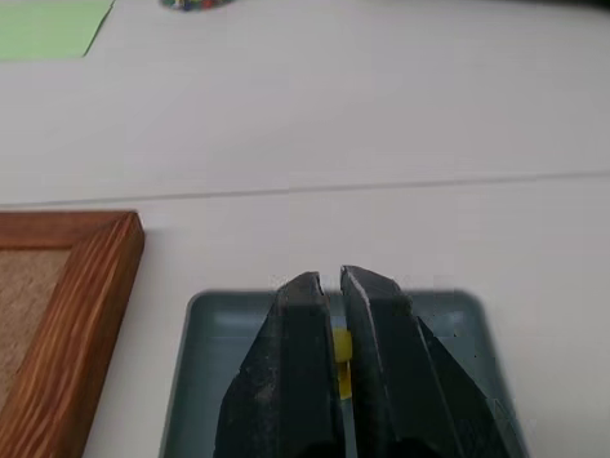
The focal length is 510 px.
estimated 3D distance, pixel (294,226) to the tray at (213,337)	6.5 cm
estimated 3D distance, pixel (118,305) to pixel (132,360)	2.0 cm
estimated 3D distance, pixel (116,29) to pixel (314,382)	36.0 cm
